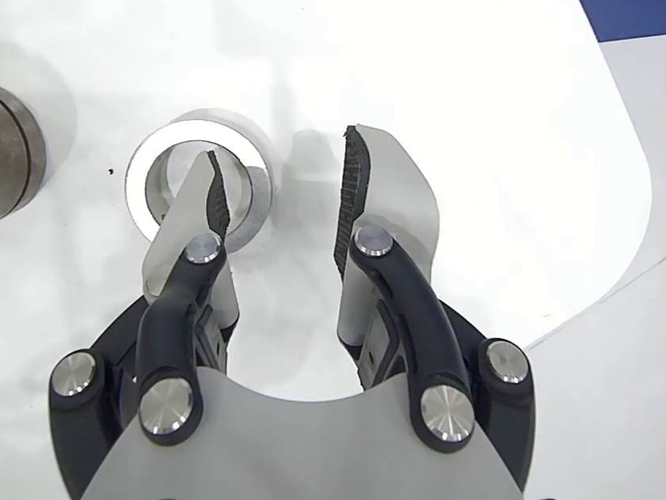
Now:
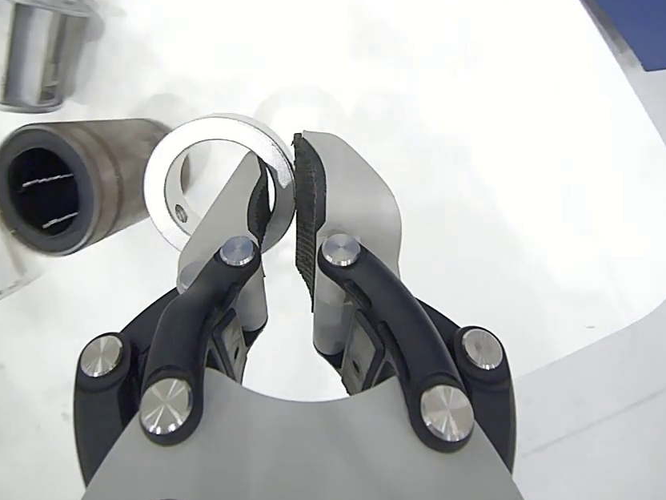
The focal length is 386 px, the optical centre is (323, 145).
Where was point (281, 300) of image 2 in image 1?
hidden
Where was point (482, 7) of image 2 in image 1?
out of view
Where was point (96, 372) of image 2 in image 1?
on the gripper
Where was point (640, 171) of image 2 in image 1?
[604, 147]
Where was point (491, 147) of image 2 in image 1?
[453, 120]
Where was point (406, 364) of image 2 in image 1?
on the gripper
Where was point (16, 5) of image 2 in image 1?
out of view
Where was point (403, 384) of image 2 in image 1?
on the gripper
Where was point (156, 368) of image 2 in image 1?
on the gripper
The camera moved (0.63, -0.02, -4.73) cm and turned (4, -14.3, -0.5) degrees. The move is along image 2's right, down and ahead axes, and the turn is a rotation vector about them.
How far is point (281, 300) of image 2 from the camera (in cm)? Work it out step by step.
In image 1: hidden, so can't triangulate
Depth: about 20.5 cm
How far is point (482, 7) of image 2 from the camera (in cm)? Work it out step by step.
In image 1: out of view, so can't triangulate
Depth: about 17.1 cm
